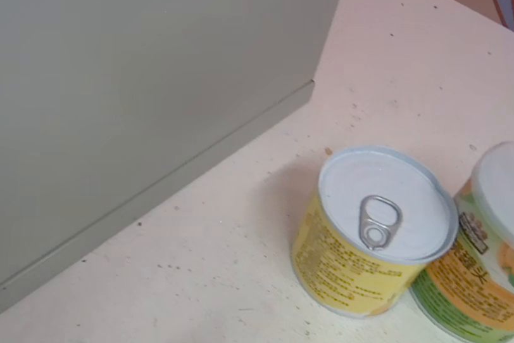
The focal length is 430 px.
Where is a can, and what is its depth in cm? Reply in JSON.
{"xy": [376, 225], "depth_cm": 22.0}
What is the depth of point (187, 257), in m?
0.266
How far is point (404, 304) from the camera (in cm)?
26.3
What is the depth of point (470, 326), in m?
0.242
